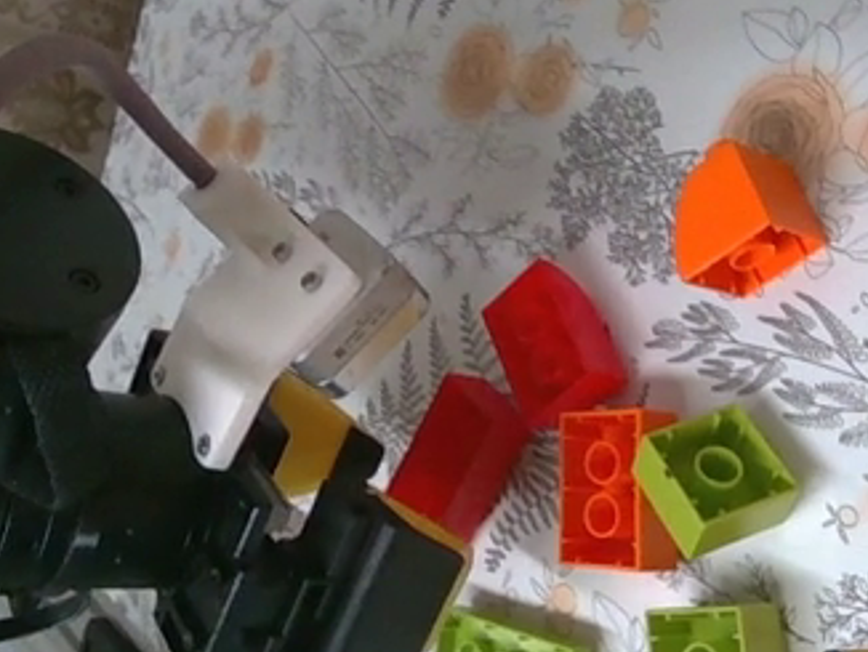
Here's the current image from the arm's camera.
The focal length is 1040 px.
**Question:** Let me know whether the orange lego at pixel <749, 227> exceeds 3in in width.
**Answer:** no

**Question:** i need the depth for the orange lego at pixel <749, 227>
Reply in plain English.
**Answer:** The distance from the camera to the orange lego at pixel <749, 227> is 11.0in.

